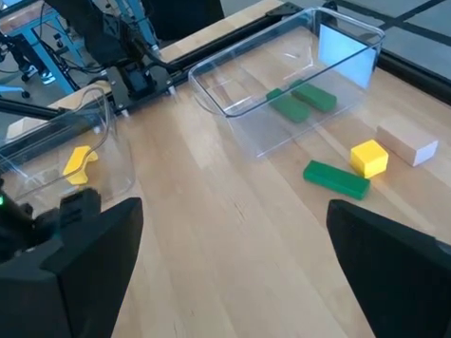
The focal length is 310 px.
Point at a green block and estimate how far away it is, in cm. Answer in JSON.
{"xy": [342, 181], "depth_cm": 36.3}
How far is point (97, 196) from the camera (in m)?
0.28
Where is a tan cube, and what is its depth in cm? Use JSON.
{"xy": [405, 139], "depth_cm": 36.0}
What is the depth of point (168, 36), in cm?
247.7
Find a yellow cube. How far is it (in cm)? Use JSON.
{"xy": [367, 154], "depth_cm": 36.1}
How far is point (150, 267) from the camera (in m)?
0.38
